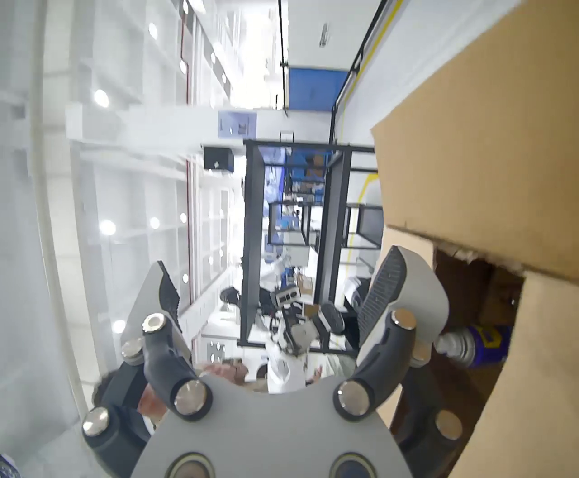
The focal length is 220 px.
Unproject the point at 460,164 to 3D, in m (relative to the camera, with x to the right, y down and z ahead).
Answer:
(0.108, -0.043, 0.127)

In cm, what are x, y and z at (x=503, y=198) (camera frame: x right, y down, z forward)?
(11.4, -1.9, 10.5)

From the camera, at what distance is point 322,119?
3664 millimetres

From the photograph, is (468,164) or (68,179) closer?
(468,164)

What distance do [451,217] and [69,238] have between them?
3821mm

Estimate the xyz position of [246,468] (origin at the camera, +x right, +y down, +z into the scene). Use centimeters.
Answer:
(-0.8, 5.0, 4.4)

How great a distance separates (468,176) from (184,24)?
18.974 ft

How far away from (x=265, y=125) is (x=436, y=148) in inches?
150.22

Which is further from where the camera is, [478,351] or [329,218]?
[329,218]

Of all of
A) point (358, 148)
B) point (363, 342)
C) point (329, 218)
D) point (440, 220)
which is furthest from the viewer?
point (329, 218)

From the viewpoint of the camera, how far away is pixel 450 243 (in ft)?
0.522

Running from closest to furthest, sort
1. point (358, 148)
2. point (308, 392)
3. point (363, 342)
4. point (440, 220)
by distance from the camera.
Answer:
point (308, 392) → point (363, 342) → point (440, 220) → point (358, 148)

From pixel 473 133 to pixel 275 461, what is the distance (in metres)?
0.162

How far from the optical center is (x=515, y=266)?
0.358 feet

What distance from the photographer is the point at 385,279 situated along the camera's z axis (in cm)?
9.1

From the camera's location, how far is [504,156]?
0.098 metres

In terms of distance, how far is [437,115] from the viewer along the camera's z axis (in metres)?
0.132

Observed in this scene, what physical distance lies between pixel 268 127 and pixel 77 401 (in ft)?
16.119

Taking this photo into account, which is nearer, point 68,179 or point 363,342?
point 363,342

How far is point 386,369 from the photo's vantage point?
63 millimetres

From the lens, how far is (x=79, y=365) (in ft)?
9.372

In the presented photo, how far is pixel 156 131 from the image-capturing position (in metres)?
3.241

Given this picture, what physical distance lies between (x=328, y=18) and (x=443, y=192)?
3123 mm
